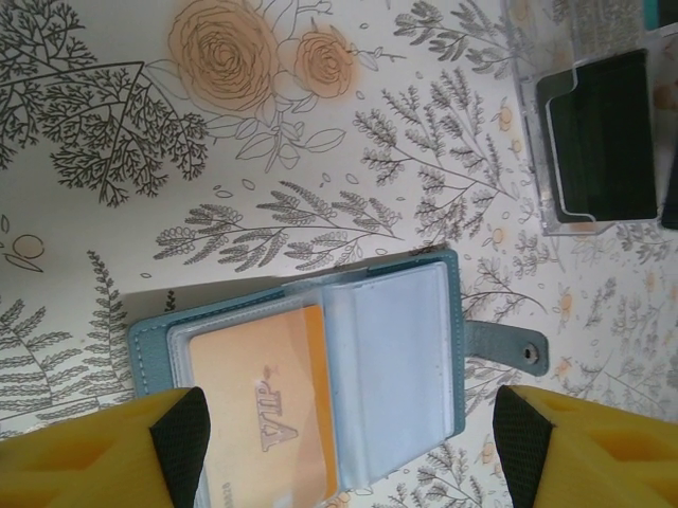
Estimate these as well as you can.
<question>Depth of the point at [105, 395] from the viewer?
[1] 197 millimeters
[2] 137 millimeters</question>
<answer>2</answer>
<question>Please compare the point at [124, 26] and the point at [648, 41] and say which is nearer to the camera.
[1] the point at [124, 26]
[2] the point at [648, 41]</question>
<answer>1</answer>
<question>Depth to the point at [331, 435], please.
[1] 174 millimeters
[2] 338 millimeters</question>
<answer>1</answer>
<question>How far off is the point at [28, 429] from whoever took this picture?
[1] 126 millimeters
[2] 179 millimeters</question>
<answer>1</answer>
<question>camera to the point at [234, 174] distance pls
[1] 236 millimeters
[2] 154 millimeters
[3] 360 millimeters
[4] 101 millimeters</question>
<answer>2</answer>
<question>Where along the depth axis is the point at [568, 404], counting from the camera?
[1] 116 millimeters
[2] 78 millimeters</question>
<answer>2</answer>
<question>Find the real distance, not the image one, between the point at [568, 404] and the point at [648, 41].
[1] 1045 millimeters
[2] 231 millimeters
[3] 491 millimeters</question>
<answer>2</answer>
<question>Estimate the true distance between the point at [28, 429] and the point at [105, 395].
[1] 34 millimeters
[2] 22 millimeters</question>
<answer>2</answer>
